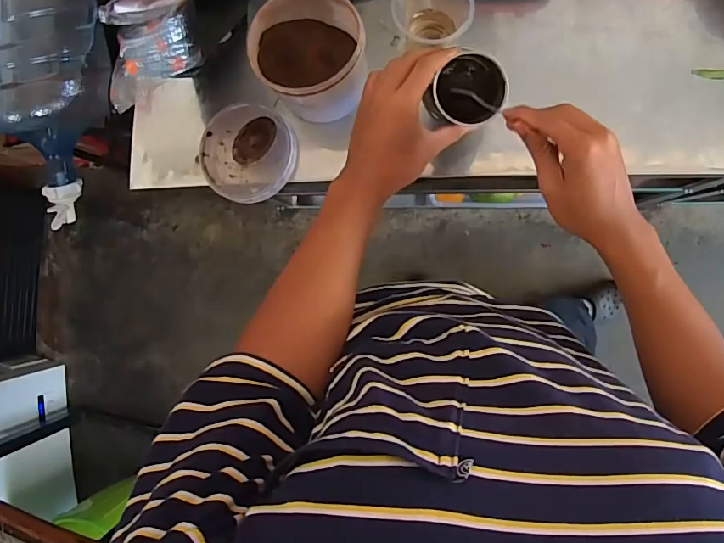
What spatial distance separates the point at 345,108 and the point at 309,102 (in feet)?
0.178

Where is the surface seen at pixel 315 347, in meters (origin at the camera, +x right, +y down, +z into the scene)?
(-0.039, 0.063, 0.430)

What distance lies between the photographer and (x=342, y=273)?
1.490 ft

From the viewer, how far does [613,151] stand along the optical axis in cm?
37.3

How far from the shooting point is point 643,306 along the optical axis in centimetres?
38.0

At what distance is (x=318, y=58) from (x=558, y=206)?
32.2 centimetres

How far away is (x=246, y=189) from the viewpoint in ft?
2.026

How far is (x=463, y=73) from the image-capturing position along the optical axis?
0.516 meters

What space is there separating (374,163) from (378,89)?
0.073 meters

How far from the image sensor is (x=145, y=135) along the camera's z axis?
0.782 meters

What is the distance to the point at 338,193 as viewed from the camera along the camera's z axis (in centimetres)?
47.5

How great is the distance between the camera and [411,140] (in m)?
0.472

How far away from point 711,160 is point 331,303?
538 millimetres

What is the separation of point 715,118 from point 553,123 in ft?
1.301

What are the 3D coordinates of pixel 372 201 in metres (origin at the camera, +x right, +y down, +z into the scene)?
(0.009, -0.064, 0.476)

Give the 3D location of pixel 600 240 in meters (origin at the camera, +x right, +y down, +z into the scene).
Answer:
(0.192, -0.023, 0.390)

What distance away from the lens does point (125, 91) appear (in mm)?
479
